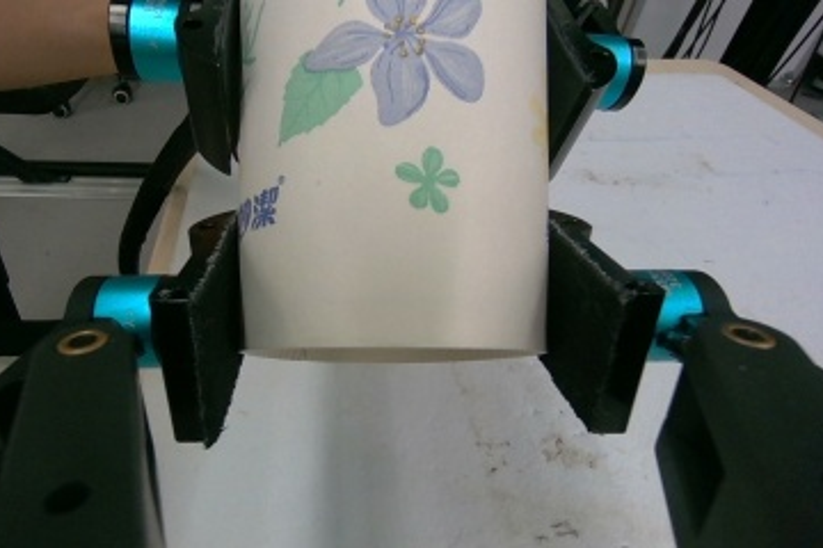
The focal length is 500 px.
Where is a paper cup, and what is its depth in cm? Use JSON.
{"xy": [394, 208], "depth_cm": 7.9}
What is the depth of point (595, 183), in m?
0.346
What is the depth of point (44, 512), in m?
0.047
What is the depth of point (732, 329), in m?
0.072
